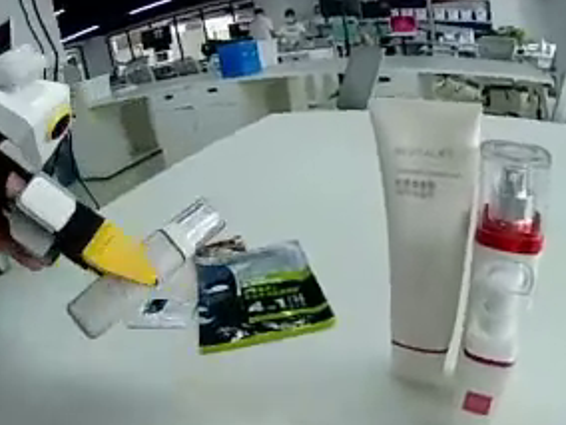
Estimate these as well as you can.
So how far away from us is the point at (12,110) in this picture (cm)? ~21.9 cm.
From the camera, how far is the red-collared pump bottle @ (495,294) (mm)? ~168 mm.
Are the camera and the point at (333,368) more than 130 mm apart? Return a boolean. True
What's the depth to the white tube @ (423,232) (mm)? ~224 mm.
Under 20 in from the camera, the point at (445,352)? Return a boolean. True
